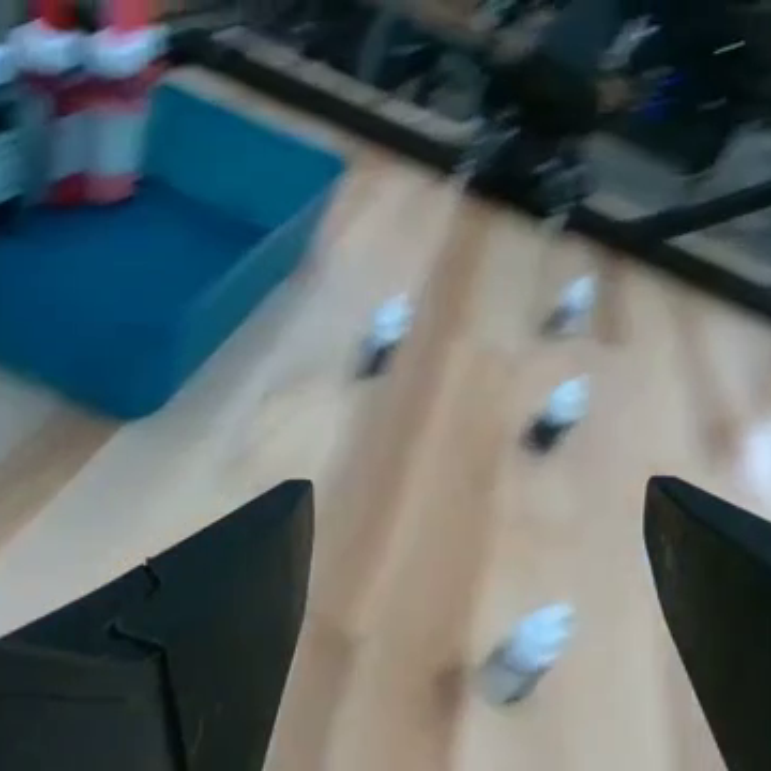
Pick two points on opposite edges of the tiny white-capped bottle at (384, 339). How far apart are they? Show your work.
True span ≈ 4.9 cm
Endpoints: (373, 375), (400, 294)
Span in pixels = √((400 − 373)² + (375 − 294)²) = 85 px
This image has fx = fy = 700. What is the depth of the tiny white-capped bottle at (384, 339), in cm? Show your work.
Distance from the camera = focal length × true span / span in pixels = 700 × 4.9 / 85 = 40.4 cm
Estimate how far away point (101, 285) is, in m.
0.382
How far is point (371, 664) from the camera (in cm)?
26.4
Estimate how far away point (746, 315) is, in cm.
74.3
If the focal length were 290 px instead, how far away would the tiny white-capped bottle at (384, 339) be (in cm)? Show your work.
Distance from the camera = focal length × true span / span in pixels = 290 × 4.9 / 85 = 16.7 cm
